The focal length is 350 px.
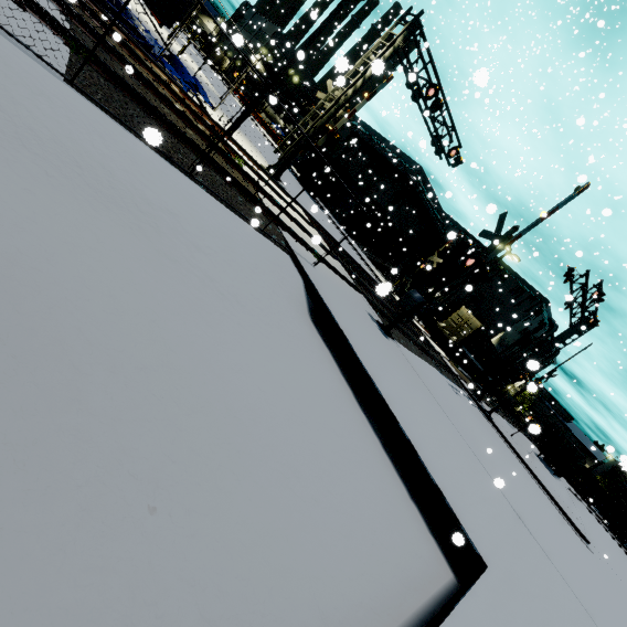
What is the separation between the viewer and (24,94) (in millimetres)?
3946

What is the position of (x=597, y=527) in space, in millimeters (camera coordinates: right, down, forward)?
(36111, 27138, 45410)

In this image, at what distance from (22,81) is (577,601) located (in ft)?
42.8

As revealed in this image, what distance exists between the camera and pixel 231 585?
7.51ft

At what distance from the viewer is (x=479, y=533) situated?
17.8ft

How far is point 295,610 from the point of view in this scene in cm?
254

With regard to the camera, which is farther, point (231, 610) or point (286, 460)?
point (286, 460)

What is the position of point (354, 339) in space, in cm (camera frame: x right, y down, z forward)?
(90, 56, 766)

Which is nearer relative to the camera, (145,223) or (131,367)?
(131,367)

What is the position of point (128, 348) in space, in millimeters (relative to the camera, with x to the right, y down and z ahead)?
(-1552, 292, 2947)

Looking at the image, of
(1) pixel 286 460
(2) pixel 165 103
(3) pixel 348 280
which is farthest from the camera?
(3) pixel 348 280

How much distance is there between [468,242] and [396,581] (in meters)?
9.45

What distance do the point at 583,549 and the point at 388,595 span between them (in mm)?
20267

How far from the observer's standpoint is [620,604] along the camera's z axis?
14.5m

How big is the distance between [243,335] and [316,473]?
1953 millimetres

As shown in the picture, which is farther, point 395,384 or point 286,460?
point 395,384

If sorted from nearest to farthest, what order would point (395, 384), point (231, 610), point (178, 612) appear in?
point (178, 612) → point (231, 610) → point (395, 384)

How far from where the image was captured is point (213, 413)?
10.6ft

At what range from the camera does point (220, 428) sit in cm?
317

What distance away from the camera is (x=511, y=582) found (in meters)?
5.11

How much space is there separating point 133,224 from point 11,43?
8.90ft

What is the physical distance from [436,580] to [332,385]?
293 cm

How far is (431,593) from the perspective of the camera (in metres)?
4.14
